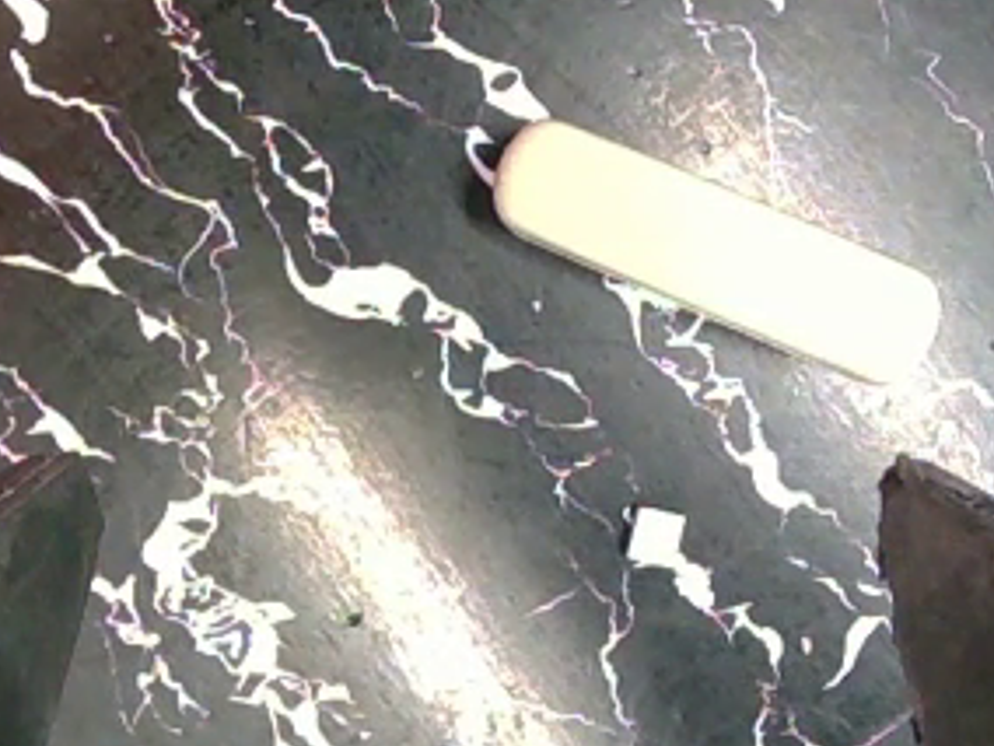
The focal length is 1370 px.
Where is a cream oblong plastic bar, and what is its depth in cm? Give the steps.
Location: (596, 201)
Opposite edges: (500, 162), (929, 342)
Size in pixels = sqrt((929 - 500)**2 + (342 - 162)**2) = 465 px
Actual size ~ 10.4 cm
Distance from the camera = focal length * actual size / size in pixels = 1370 * 10.4 / 465 = 30.6 cm
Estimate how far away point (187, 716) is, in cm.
35.8
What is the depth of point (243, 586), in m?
0.356
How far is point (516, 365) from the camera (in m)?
0.354
